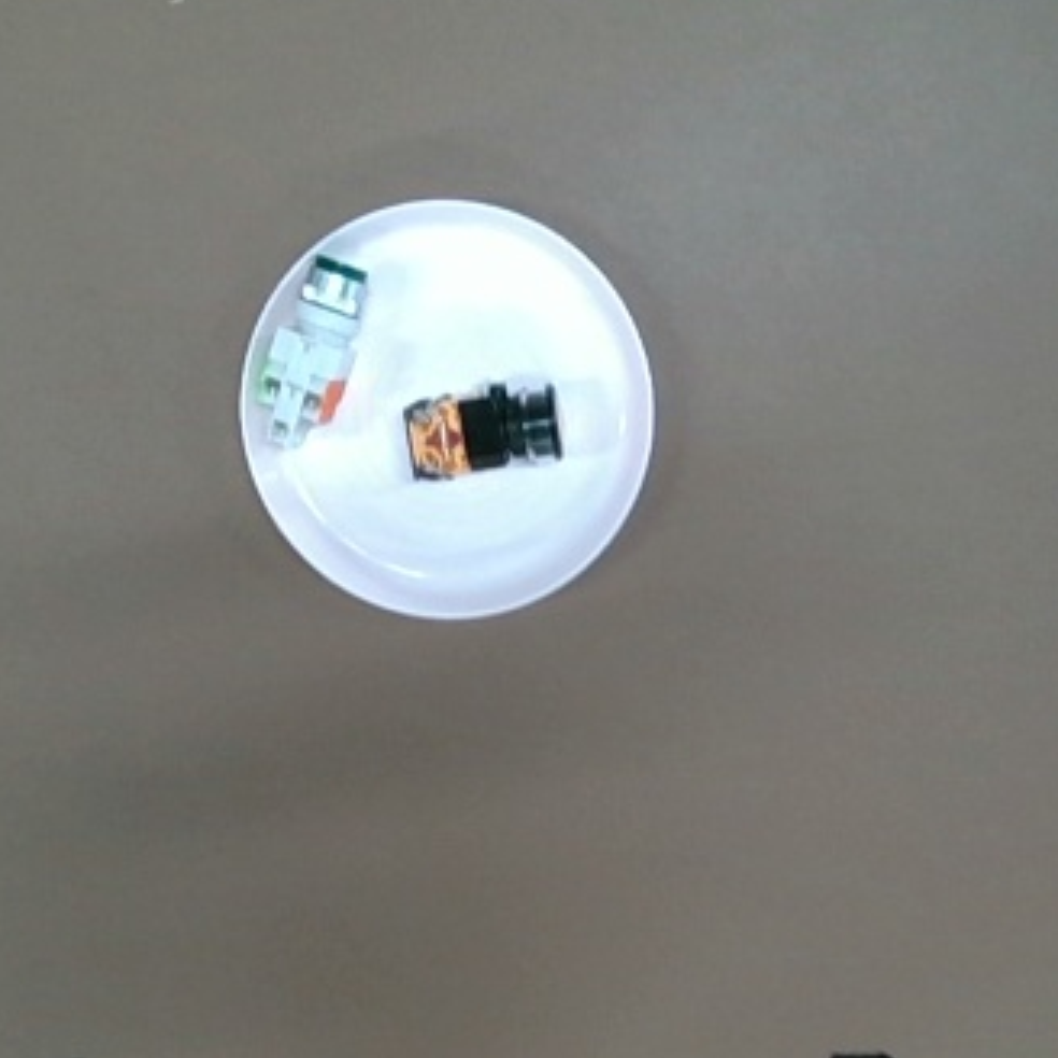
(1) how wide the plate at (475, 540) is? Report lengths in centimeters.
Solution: That'd be about 18.3 centimeters.
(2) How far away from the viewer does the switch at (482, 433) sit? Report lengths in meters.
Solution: Approximately 0.545 meters.
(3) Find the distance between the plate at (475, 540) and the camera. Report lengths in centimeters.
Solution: Roughly 58.2 centimeters from the viewpoint.
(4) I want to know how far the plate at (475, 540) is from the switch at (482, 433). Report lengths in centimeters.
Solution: They're about 5.8 centimeters apart.
